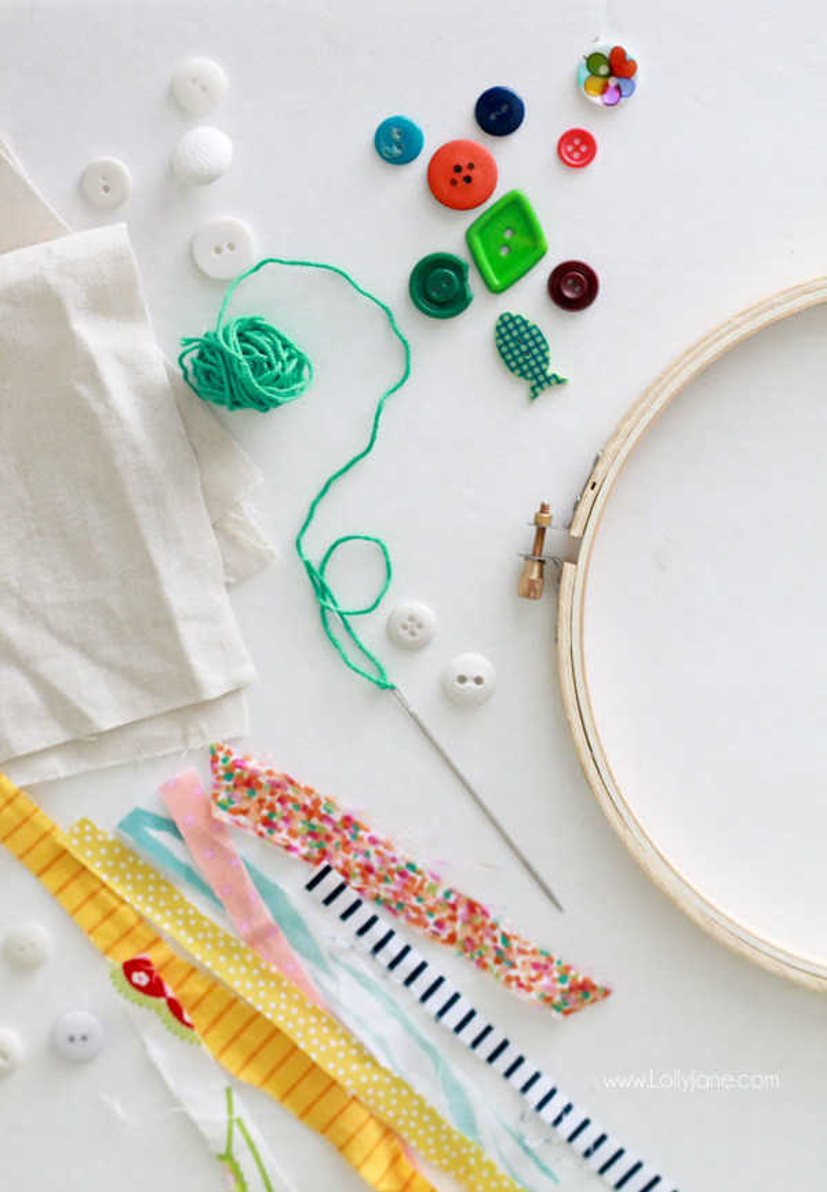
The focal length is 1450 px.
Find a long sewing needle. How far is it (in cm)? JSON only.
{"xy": [477, 799], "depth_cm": 40.8}
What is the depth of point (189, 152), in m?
0.395
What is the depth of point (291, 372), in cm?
39.0
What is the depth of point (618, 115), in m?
0.400
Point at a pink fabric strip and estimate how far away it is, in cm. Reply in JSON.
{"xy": [230, 878], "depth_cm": 40.8}
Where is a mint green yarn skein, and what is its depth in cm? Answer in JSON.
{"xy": [246, 364], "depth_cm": 38.1}
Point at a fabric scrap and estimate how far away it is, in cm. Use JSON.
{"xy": [389, 879], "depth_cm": 40.9}
